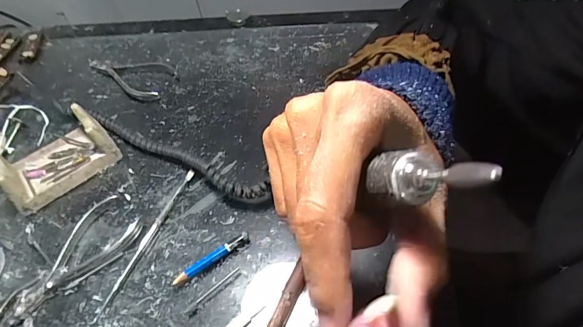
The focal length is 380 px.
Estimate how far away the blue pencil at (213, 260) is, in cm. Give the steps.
Edges: (171, 285), (248, 235)
Real size parallel to the image plane ≈ 7.2 cm
Apparent size = √((248 − 171)² + (285 − 235)²) = 92 px
Depth = focal length × real size ÷ apparent size = 380 × 7.2 ÷ 92 = 29.7 cm
